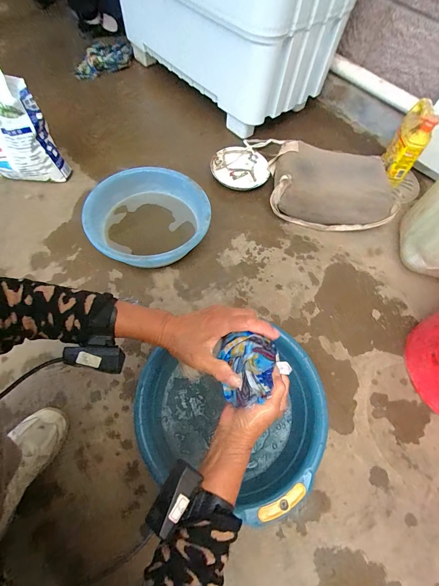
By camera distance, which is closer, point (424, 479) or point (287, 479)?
point (287, 479)

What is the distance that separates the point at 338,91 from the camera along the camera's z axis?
1.16 m

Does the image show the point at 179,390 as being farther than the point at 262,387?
Yes

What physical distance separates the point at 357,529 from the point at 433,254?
644mm

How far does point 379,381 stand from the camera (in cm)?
66.8

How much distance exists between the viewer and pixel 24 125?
75.3cm

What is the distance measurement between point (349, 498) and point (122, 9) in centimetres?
227.7

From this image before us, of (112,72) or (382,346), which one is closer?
(382,346)

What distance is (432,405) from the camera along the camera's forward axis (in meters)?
0.63

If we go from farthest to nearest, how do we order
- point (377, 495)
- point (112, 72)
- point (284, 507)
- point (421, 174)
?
point (112, 72), point (421, 174), point (377, 495), point (284, 507)

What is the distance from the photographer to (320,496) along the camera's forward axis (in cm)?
55.7

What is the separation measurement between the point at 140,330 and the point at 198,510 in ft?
0.70

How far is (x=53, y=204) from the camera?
2.839ft

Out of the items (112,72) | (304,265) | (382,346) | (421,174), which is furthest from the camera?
(112,72)

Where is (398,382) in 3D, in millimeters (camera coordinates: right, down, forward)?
(419, 209, 668)

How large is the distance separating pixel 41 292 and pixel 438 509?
80.2 cm

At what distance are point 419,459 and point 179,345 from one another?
23.68 inches

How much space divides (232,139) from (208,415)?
1.03m

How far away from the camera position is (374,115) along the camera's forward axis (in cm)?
114.5

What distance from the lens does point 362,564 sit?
0.51m

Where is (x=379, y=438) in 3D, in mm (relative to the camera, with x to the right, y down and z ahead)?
(340, 309, 603)

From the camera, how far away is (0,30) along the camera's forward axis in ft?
4.62

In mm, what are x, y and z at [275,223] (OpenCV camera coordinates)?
(170, -211, 869)
